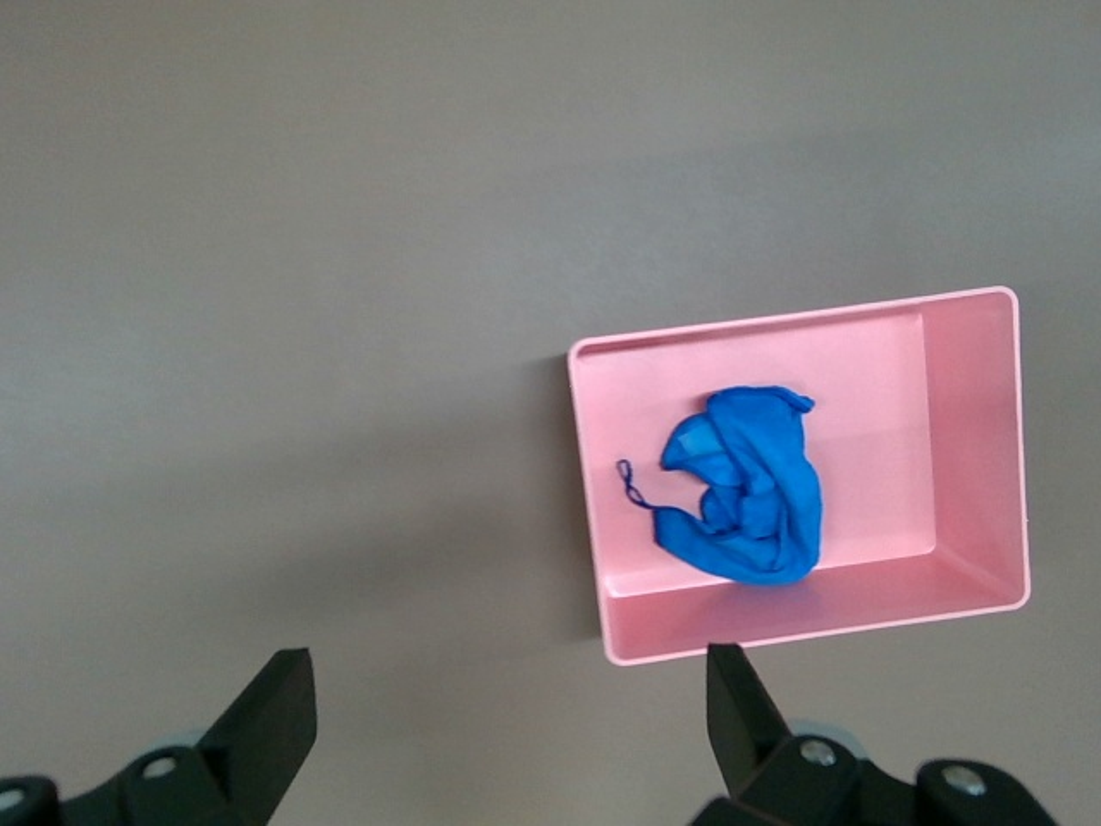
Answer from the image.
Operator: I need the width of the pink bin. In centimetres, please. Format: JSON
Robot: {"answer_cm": 33.4}
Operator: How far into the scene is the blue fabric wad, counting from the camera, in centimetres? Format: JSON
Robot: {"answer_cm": 56.5}
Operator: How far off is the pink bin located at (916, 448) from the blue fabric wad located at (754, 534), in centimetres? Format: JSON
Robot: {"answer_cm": 16.5}
